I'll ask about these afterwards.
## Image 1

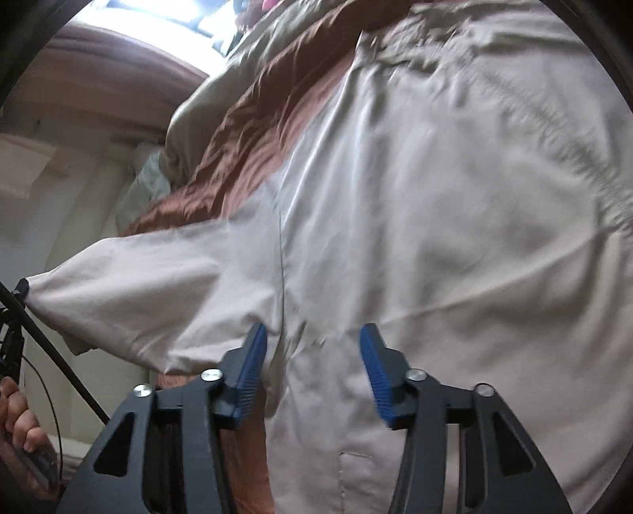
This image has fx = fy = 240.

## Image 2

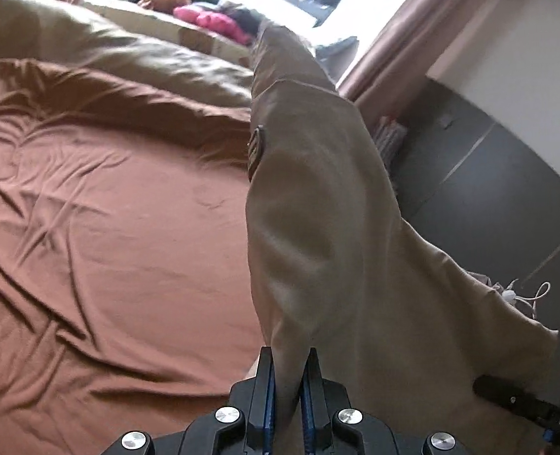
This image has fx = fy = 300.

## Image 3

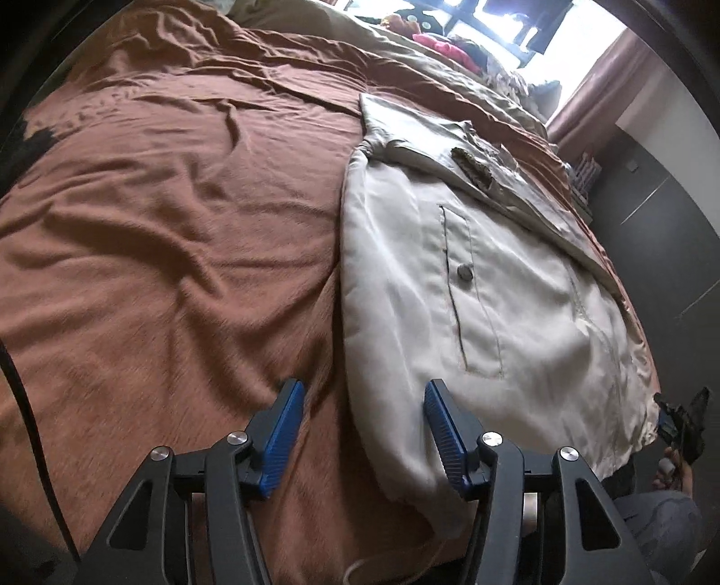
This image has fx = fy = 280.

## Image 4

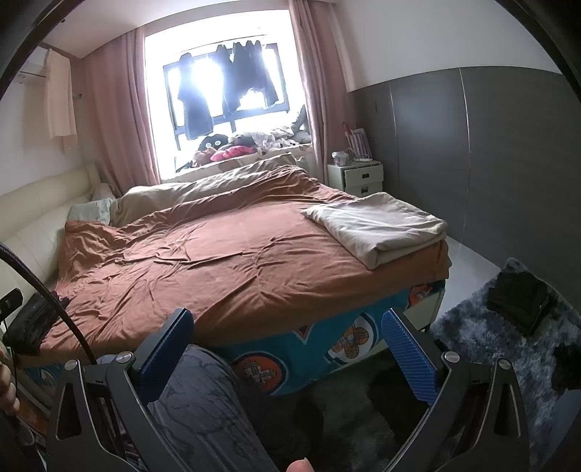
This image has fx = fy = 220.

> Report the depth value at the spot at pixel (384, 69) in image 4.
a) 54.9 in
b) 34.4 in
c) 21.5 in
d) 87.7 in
a)
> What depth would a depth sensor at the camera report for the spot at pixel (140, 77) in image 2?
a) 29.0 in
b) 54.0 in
a)
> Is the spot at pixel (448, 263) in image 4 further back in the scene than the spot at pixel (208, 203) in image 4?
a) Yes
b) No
b)
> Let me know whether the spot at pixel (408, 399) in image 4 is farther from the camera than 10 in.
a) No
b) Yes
b)
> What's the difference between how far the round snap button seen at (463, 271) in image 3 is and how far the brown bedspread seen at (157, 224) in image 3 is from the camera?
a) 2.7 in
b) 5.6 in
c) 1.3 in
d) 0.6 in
a)
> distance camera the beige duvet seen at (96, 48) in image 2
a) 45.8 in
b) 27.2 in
b)
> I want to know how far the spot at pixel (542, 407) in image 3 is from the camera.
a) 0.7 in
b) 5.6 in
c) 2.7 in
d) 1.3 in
b)
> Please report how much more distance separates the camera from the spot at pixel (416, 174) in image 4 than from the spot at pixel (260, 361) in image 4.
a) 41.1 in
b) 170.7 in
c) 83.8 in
a)
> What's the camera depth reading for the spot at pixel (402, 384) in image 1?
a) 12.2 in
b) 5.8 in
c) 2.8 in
c)
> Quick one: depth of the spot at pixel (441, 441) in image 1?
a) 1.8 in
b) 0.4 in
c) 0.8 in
a)
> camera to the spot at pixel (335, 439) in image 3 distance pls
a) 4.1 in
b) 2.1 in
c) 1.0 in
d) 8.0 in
a)
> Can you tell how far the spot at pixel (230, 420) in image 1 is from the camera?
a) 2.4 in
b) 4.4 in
a)
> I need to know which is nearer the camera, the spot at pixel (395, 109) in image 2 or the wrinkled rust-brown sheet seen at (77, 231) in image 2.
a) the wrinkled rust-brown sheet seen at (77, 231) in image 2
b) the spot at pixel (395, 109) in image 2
a)
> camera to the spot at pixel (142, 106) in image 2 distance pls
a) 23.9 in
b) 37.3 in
a)
